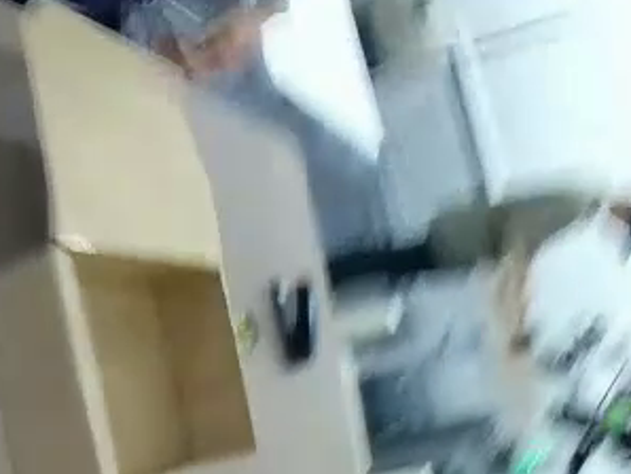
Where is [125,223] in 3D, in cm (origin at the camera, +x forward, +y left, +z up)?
(60.6, 15.2, 1.3)

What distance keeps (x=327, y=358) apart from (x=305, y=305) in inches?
5.35

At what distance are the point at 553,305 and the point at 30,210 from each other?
3.74 m

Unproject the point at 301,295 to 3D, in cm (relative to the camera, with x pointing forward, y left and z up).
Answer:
(104.8, 1.9, -7.9)

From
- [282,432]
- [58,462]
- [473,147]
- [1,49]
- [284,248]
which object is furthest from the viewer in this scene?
[473,147]

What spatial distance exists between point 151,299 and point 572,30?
3795 millimetres

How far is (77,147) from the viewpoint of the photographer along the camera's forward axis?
57.2cm

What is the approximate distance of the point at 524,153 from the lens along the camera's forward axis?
4.10 m

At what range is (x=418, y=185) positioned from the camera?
4.05 metres

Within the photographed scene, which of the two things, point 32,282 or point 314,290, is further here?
point 314,290

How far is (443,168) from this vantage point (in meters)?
4.00

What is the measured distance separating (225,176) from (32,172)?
0.36m

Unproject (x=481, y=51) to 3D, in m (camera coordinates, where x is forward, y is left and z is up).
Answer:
(4.206, -0.925, 1.067)

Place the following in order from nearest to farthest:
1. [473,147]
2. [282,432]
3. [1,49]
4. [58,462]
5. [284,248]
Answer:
[58,462] → [1,49] → [282,432] → [284,248] → [473,147]

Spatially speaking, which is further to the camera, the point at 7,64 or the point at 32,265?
the point at 7,64

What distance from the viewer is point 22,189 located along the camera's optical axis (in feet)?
2.06

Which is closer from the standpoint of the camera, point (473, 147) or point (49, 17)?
point (49, 17)

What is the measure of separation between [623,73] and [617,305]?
126.6 centimetres

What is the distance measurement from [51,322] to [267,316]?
48.9 cm

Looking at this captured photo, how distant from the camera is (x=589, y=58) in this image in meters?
3.95

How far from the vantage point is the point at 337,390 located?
1.14 metres

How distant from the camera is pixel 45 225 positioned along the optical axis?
0.64 meters

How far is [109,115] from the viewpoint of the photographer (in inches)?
24.54
